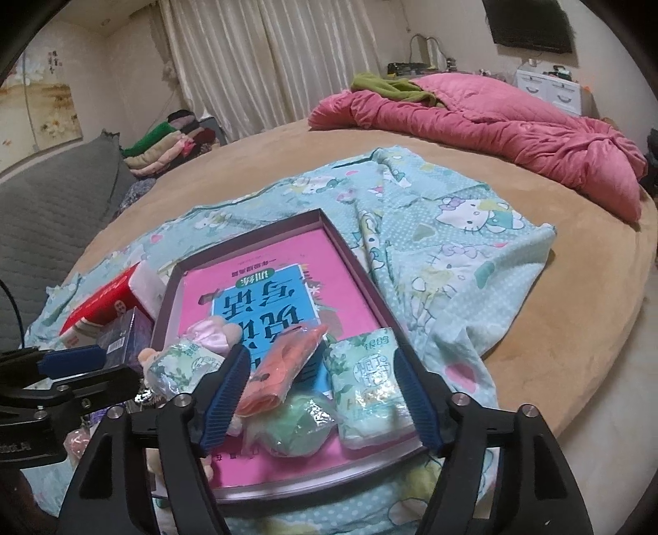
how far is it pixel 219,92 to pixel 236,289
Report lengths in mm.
Roughly 2710 millimetres.
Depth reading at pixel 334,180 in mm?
Roughly 476 millimetres.
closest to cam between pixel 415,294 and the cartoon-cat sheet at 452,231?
Pixel 415,294.
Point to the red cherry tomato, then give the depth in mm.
I can't answer that: there isn't a red cherry tomato in the photo.
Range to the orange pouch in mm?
Roughly 143 millimetres.
